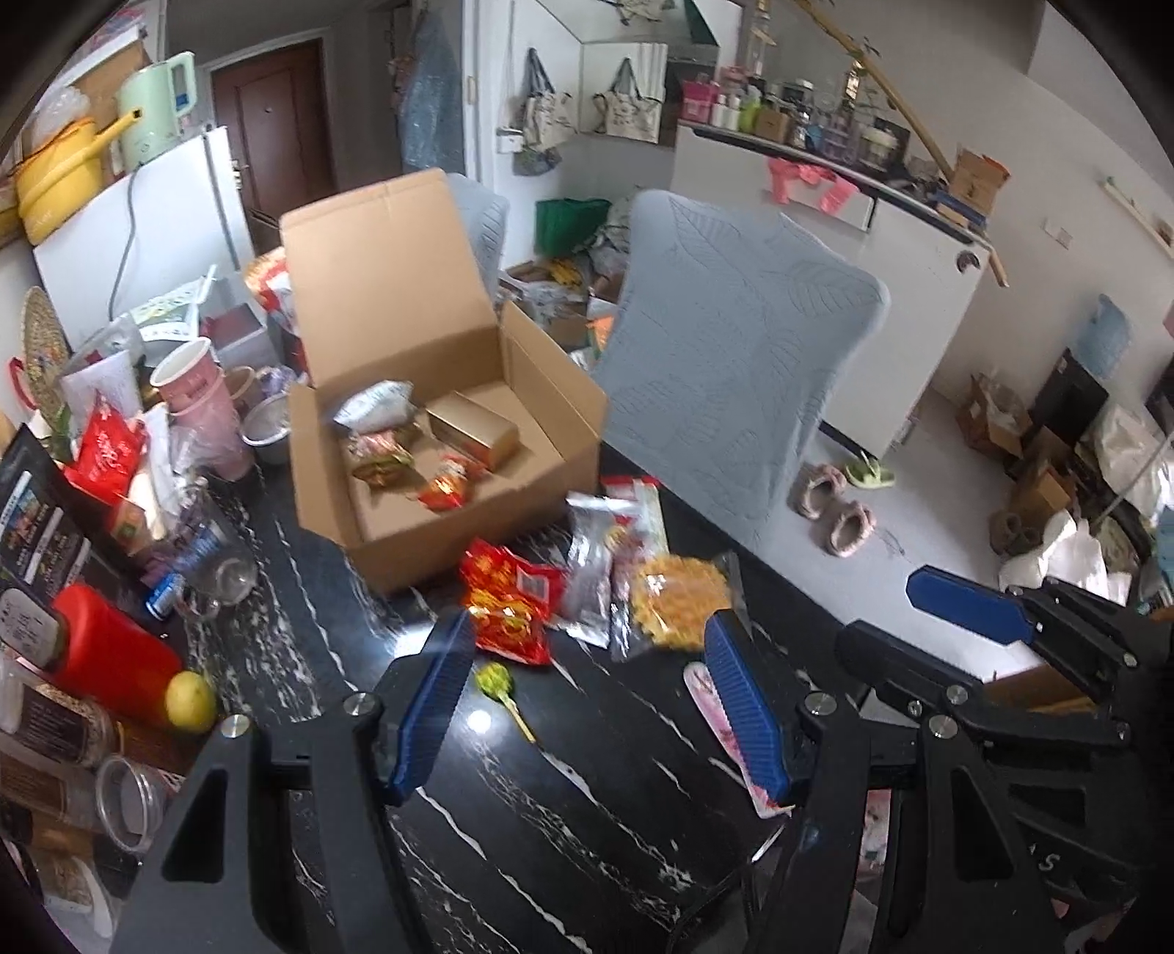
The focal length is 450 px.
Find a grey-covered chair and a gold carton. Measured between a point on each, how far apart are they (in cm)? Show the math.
Grey-covered chair: pixel (734, 366), depth ≈ 66.1 cm
Gold carton: pixel (474, 436), depth ≈ 44.4 cm
Offset in the image plane ≈ 37.5 cm
Depth offset = 66.1 − 44.4 = 21.7 cm
Distance = √(offset in the image plane² + depth offset²) = √(37.5² + 21.7²) = 43.3 cm
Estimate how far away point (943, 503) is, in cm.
143.8
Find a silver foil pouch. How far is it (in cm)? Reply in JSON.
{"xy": [591, 580], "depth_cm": 35.8}
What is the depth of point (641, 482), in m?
0.46
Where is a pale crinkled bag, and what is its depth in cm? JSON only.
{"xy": [375, 403], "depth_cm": 42.3}
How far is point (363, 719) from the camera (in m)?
0.07
